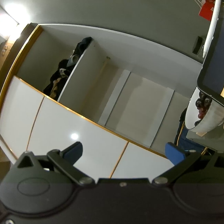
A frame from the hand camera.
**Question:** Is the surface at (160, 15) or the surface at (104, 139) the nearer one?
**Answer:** surface at (160, 15)

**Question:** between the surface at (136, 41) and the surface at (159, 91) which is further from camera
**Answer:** surface at (159, 91)

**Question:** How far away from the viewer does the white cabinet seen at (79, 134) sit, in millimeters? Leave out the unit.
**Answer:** 657

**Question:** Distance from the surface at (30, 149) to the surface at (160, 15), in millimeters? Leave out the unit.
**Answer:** 1081

